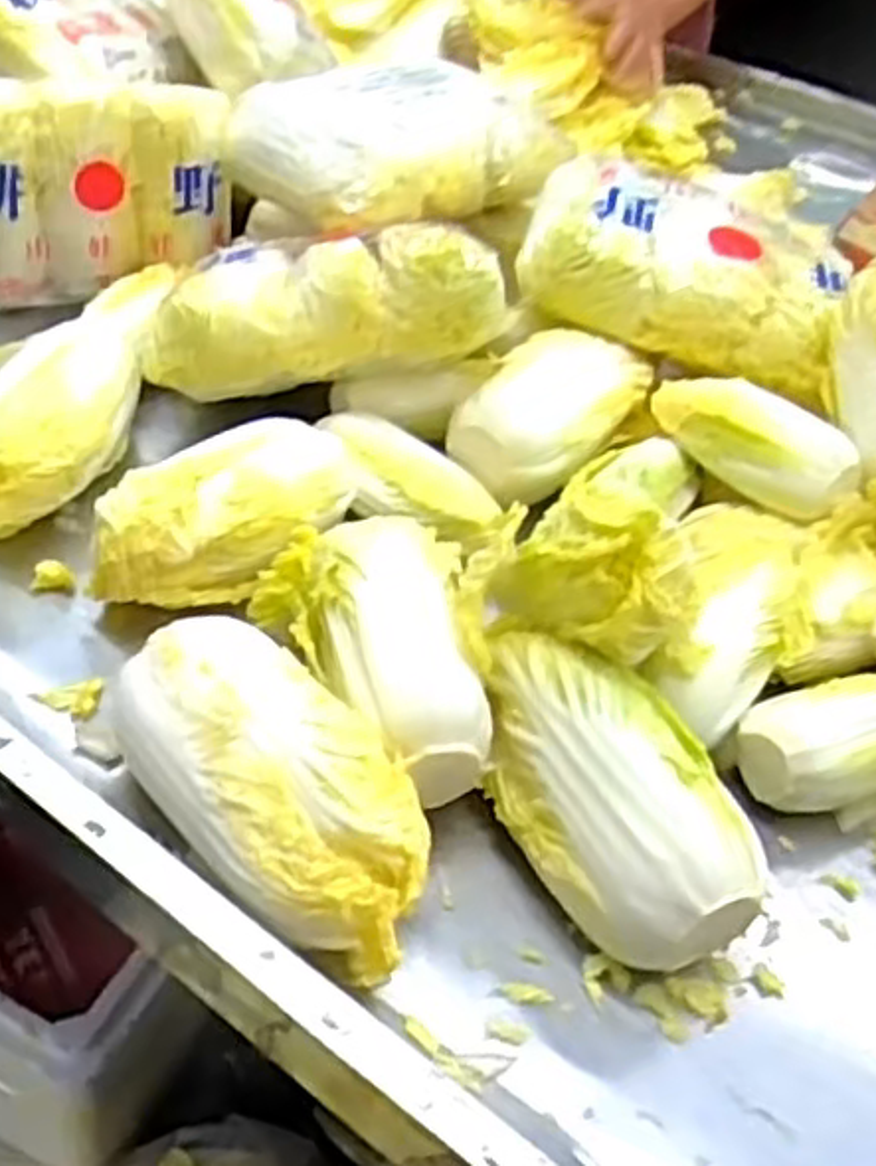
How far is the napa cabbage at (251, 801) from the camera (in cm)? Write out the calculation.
Opposite edges: (118, 675), (401, 957)
Actual size: about 15.4 cm
Size in the image = sqrt((401 - 118)^2 + (957 - 675)^2) = 400 px
Focal length: about 1190 px
Distance = focal length * actual size / size in the image = 1190 * 15.4 / 400 = 45.8 cm
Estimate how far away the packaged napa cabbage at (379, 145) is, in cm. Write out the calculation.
Opposite edges: (227, 172), (568, 141)
Actual size: about 21.6 cm
Size in the image = sqrt((568 - 227)^2 + (172 - 141)^2) = 342 px
Distance = focal length * actual size / size in the image = 1190 * 21.6 / 342 = 75.2 cm
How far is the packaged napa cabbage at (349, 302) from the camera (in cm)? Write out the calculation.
Opposite edges: (148, 334), (506, 290)
Actual size: about 20.1 cm
Size in the image = sqrt((506 - 148)^2 + (334 - 290)^2) = 361 px
Distance = focal length * actual size / size in the image = 1190 * 20.1 / 361 = 66.3 cm
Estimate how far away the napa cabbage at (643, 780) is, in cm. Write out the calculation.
Opposite edges: (499, 634), (716, 952)
Actual size: about 15.4 cm
Size in the image = sqrt((716 - 499)^2 + (952 - 634)^2) = 385 px
Distance = focal length * actual size / size in the image = 1190 * 15.4 / 385 = 47.6 cm
